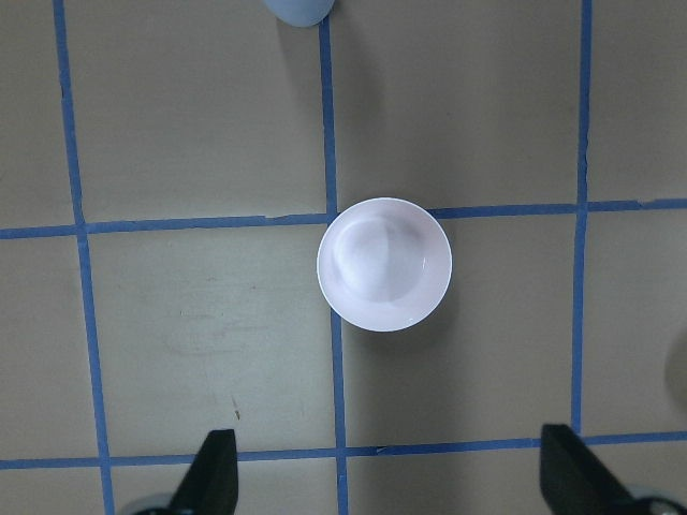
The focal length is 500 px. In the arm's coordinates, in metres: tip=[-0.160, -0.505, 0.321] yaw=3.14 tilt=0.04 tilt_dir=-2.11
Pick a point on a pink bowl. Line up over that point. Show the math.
Pink bowl: pixel (384, 263)
Going straight down, the gripper lands at: (355, 292)
Error right in the picture ~ 0.028 m
Error up in the picture ~ 0.027 m
Picture right, in the arm's axes = (cos(yaw), sin(yaw)) = (cos(3.14), sin(3.14)) = (-1.000, 0.002)
Picture up, in the arm's axes = (-sin(yaw), cos(yaw)) = (-0.002, -1.000)
Move = error right * picture right + error up * picture up = 0.028 * (-1.000, 0.002) + 0.027 * (-0.002, -1.000) = (-0.028, -0.027) m
Target = tip + move = (-0.160, -0.505) + (-0.028, -0.027) = (-0.188, -0.532) m
Length of the move = sqrt((-0.028)**2 + (-0.027)**2) = 0.039 m
Already lined up (within 0.02 m)? 0.039 >= 0.02, so no
